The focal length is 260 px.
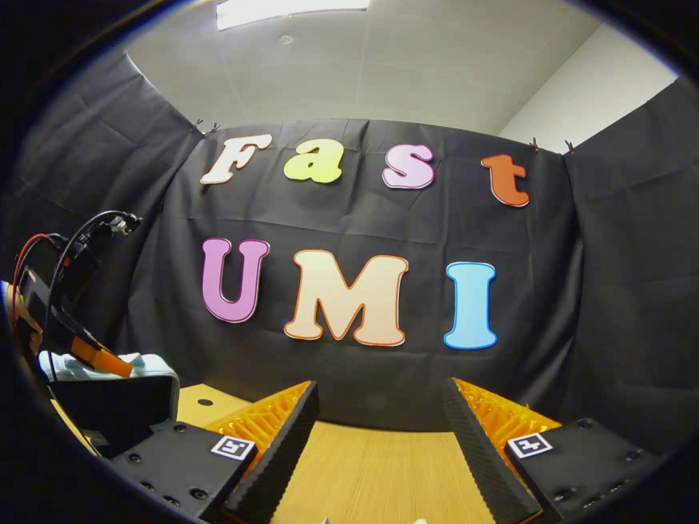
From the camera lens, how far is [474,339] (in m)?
0.685

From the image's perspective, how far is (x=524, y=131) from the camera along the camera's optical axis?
59.90 inches

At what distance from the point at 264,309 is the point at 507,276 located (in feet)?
2.669

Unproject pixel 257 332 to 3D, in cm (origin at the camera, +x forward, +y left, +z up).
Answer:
(76.3, 30.5, -25.3)

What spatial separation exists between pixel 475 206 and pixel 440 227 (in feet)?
0.593

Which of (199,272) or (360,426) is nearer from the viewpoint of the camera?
(360,426)

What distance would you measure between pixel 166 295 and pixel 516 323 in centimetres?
131.8

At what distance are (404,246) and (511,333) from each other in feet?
1.597

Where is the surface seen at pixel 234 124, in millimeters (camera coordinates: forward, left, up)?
(2501, 1491, 1933)

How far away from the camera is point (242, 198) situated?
921 mm

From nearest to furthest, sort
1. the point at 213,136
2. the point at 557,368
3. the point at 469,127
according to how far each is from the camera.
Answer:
the point at 557,368 → the point at 213,136 → the point at 469,127

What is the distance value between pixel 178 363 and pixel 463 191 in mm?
1361

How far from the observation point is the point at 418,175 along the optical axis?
2.918 ft

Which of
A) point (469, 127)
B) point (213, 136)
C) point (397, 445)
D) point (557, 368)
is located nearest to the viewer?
point (397, 445)

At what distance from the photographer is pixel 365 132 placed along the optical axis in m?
0.998

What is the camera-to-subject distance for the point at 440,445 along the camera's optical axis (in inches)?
21.36

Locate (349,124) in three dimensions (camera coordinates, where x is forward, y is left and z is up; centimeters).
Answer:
(102.7, 2.0, 72.1)

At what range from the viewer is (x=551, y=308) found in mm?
681

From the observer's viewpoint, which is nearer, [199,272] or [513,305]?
[513,305]

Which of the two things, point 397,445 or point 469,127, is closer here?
point 397,445

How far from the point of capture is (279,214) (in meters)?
0.874

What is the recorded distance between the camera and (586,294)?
0.637 metres

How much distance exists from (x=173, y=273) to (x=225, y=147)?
0.726m
